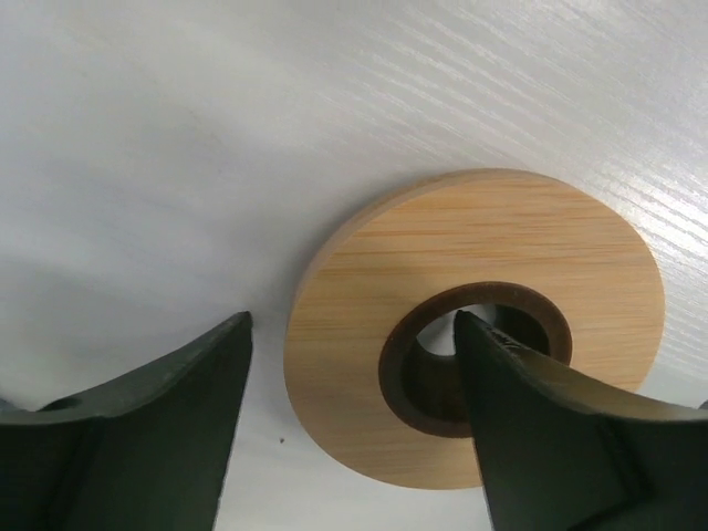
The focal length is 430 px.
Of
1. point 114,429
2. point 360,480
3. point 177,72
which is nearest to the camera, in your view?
point 114,429

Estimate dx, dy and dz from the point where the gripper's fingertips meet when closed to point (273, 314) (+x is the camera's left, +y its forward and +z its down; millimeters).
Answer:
(28, 2, -2)

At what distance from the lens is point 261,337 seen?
0.155 m

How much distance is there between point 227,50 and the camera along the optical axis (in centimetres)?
11.4

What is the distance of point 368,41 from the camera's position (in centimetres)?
11.6

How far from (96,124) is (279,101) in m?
0.051

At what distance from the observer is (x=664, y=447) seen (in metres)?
0.049

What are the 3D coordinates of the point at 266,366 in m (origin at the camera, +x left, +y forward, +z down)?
(0.034, 0.161, 0.036)

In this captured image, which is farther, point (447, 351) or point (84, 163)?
point (447, 351)

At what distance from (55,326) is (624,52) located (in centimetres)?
19.9

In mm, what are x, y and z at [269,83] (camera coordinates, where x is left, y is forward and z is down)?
(24, 118, -51)

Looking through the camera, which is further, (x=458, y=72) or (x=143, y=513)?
(x=458, y=72)

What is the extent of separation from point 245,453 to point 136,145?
12.8 cm

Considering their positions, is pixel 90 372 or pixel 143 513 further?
pixel 90 372

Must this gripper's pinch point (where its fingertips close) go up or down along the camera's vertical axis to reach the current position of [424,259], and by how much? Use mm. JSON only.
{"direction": "up", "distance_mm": 20}

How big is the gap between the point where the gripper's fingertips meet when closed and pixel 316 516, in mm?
114

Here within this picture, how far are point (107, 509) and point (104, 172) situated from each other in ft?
0.311

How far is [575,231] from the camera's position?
0.121 meters

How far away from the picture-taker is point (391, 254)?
0.392 ft

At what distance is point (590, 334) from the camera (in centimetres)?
13.7

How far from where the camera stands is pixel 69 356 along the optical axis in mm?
153

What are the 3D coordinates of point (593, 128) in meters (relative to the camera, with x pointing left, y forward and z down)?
(-0.072, 0.131, -0.043)

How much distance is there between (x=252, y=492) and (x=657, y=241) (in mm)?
192

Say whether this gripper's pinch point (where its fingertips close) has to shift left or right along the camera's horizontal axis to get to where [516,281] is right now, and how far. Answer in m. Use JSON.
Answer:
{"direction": "right", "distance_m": 0.048}

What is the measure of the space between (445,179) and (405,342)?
0.049 metres

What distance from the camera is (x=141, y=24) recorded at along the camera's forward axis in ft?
0.360

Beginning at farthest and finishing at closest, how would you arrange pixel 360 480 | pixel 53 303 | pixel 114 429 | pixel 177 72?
pixel 360 480
pixel 53 303
pixel 177 72
pixel 114 429
